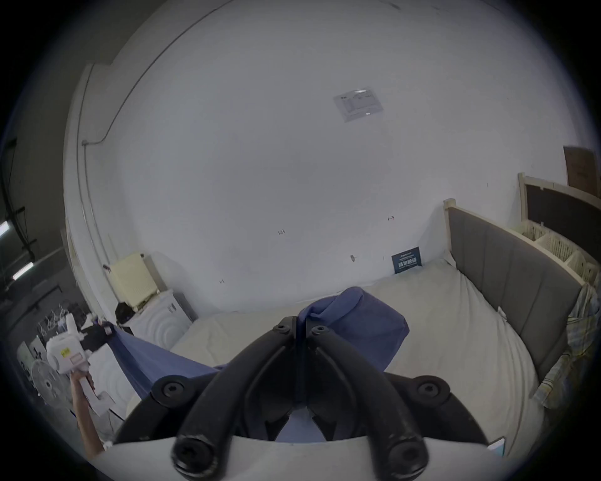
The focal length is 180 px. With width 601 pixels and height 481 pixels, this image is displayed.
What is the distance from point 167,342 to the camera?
42.46 inches

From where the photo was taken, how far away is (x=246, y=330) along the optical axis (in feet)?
3.247

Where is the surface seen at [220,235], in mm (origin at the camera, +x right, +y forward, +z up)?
(-549, 1144, 34)

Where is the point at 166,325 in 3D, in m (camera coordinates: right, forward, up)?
(-1.168, 1.152, -0.742)

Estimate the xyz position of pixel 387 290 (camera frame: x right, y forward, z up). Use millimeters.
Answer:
(460, 848, -262)

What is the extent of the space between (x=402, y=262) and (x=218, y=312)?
153.0cm

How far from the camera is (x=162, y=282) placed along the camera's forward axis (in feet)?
5.107

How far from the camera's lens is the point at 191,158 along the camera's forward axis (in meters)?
1.000

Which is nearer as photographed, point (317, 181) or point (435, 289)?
point (435, 289)

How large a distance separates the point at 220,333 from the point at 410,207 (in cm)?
141.0

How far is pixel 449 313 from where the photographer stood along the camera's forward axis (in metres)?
0.493

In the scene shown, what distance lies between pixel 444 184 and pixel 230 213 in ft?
4.228

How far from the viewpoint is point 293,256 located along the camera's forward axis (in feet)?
3.523

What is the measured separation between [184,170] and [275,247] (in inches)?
34.55

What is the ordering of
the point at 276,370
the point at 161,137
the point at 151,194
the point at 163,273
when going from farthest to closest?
1. the point at 163,273
2. the point at 151,194
3. the point at 161,137
4. the point at 276,370

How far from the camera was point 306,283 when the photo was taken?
1114 mm

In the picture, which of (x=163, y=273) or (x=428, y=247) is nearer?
(x=428, y=247)

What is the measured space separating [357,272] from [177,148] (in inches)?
60.16

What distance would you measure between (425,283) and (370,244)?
1.212ft

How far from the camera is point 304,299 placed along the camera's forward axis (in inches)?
45.58

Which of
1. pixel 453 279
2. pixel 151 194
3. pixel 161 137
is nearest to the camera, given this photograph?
pixel 453 279

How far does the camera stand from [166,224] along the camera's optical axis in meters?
1.245

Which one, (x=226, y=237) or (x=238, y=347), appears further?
(x=226, y=237)
